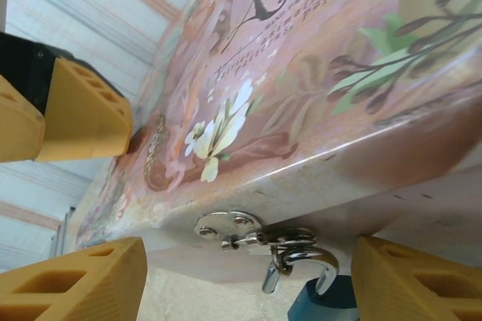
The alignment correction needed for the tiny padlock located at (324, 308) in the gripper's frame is 2.5 cm right and 2.5 cm down.
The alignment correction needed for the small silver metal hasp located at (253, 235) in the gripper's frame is 0.1 cm right and 0.8 cm up.
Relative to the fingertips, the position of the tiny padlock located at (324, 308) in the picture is lower.
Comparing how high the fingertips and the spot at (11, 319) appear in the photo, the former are higher.
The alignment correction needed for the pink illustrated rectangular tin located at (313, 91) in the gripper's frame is 1.4 cm right and 5.0 cm up.
